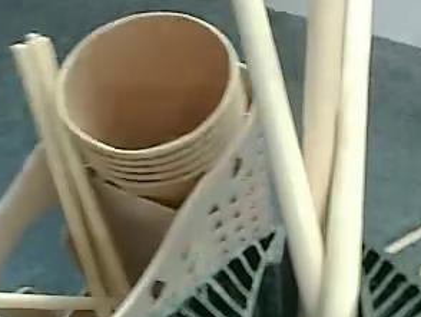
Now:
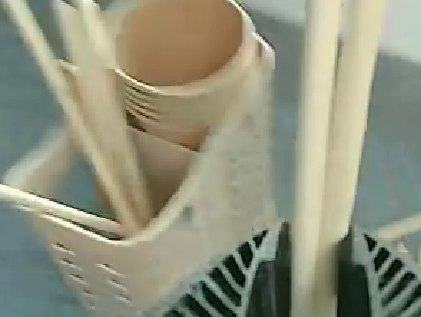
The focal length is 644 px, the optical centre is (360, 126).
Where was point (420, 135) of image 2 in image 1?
out of view
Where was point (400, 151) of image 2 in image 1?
[415, 151]
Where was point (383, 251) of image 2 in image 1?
on the gripper
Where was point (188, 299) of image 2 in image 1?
on the gripper
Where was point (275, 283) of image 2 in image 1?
on the gripper
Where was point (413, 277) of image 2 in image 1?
on the gripper
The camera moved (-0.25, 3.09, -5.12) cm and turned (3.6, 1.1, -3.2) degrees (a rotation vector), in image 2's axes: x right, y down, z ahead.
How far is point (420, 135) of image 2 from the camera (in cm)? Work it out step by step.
In image 1: out of view, so can't triangulate
Depth ≈ 55.8 cm
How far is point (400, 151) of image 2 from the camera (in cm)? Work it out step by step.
In image 1: (415, 151)
Lens distortion: small
Without the rotation = (415, 151) rotated by (-3.6, -1.1, 3.2) degrees = (400, 194)
Parallax in y = 194 - 151 = 43 px
Pixels from centre = 194 - 126 = 68 px
Depth = (focal length × move down - pixels from centre × move ahead) / parallax = (644 × 3.09 - 68 × (-5.12)) / 43 = (1989.96 - (-348.16)) / 43 = 2338.12 / 43 = 54.4 cm
